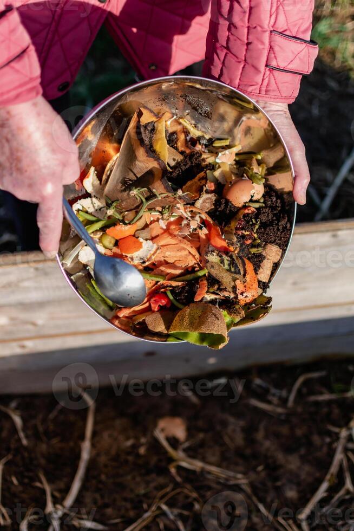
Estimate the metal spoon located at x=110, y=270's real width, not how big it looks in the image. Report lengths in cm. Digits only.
3.6
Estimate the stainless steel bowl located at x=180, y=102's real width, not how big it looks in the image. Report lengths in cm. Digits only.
28.5
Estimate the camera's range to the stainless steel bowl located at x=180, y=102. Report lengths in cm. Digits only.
76.4
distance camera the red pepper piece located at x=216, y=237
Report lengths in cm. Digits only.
76.5
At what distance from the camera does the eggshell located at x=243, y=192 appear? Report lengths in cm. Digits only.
74.7
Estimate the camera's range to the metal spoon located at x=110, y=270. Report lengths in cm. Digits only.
72.7
